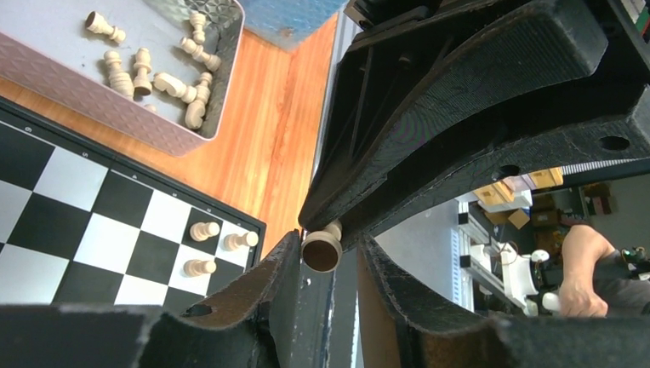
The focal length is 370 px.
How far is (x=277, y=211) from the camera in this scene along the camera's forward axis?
0.44 m

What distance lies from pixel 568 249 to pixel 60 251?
1.12 m

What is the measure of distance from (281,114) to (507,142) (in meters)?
0.39

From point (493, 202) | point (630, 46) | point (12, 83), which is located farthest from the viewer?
point (493, 202)

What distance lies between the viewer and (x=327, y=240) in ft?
0.46

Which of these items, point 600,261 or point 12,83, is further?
point 600,261

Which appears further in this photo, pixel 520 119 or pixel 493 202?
pixel 493 202

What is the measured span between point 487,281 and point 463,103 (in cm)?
92.4

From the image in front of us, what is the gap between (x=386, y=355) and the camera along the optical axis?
0.198 feet

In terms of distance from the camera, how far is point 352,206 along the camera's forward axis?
145mm

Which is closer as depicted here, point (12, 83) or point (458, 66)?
point (458, 66)

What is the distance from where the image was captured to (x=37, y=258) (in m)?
0.23

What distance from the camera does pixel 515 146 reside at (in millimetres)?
115

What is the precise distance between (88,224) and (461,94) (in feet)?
0.87

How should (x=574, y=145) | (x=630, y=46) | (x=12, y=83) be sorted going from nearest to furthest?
(x=630, y=46)
(x=574, y=145)
(x=12, y=83)

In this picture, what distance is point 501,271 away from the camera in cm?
102.0

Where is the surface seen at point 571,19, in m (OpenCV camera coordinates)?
(0.053, -0.035, 0.078)

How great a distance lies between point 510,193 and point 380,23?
2.623 ft

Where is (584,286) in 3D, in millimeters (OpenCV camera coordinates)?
(647, 256, 890)

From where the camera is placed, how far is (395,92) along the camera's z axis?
0.464 ft

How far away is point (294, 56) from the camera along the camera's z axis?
0.53m

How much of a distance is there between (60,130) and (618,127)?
0.31m

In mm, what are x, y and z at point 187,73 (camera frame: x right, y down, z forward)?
(-139, -112, 378)
